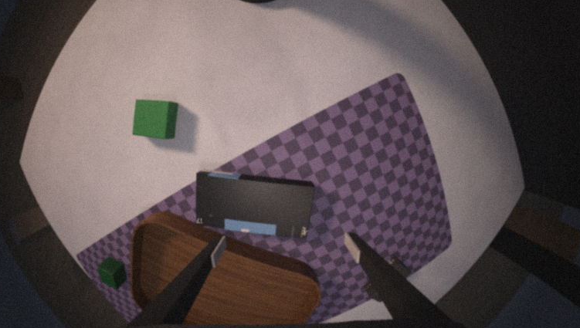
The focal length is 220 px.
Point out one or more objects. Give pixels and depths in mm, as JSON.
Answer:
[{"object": "box", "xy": [253, 203], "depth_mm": 217}, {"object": "tray", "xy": [226, 282], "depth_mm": 256}, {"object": "block", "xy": [155, 119], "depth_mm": 196}]

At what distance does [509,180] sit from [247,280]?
50.7cm

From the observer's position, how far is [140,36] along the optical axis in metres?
0.197

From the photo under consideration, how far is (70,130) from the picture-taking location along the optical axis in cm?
20.7

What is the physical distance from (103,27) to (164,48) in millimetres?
139

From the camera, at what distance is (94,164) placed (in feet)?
0.722

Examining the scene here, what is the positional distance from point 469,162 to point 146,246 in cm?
49.5

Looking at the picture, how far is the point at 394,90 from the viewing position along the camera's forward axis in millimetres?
229

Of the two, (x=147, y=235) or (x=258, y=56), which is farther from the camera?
(x=147, y=235)

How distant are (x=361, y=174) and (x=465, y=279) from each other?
2317 mm

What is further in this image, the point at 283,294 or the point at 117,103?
the point at 283,294

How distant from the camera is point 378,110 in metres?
0.232

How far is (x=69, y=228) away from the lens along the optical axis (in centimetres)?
23.3

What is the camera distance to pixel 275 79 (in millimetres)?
220

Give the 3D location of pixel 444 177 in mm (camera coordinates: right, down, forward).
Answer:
(221, 20, 253)

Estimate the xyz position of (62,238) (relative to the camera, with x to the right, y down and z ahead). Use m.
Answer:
(-0.451, 0.156, 0.236)

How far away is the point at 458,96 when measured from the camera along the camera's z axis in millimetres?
235
